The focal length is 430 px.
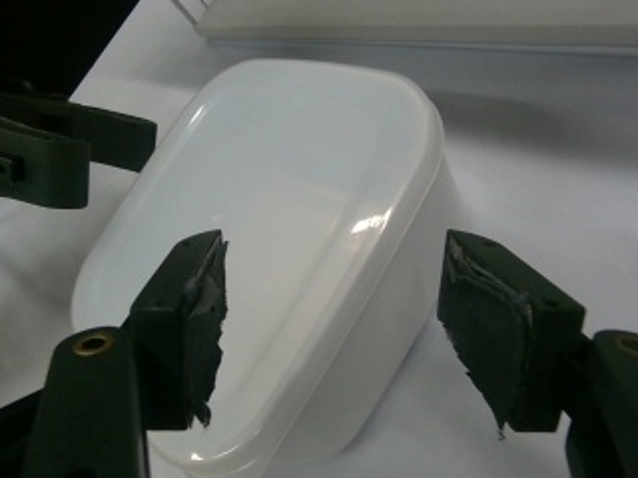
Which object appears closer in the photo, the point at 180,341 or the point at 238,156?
the point at 180,341

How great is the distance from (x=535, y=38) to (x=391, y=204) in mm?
116

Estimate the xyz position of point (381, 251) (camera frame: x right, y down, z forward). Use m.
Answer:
(0.015, 0.003, 0.109)

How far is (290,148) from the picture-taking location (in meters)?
0.136

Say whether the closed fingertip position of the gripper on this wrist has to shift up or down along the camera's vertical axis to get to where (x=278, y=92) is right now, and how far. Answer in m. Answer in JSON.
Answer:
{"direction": "up", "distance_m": 0.057}

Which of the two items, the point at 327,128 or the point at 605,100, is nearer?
the point at 327,128

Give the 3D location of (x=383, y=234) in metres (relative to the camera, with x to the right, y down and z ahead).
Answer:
(0.016, -0.001, 0.108)

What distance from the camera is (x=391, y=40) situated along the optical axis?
21.7 cm

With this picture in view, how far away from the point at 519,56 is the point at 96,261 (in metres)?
0.190

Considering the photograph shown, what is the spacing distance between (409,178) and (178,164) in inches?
3.69

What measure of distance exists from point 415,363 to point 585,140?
99mm

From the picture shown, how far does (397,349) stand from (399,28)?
0.152 metres

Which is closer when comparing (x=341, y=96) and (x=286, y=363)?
(x=286, y=363)

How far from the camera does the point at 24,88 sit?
0.201 meters

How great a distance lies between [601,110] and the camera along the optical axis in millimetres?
158

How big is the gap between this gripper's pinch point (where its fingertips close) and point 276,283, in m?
0.016

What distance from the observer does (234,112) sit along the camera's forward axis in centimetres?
15.8

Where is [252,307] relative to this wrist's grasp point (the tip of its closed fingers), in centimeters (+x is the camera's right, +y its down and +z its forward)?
(-2.1, 1.2, 0.4)

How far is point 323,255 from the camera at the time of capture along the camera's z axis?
0.112 m

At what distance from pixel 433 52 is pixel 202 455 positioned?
7.65 inches

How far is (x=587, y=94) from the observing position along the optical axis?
16.3cm

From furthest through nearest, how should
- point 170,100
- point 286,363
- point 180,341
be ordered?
1. point 170,100
2. point 286,363
3. point 180,341

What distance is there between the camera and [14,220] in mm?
366

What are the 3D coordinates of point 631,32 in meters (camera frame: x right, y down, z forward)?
(0.106, -0.070, 0.152)

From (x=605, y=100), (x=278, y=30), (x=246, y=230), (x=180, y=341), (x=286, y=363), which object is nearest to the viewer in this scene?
(x=180, y=341)

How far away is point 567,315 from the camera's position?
67 millimetres

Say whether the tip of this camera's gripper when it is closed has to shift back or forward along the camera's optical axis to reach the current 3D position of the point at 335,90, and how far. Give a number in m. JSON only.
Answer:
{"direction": "forward", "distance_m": 0.023}
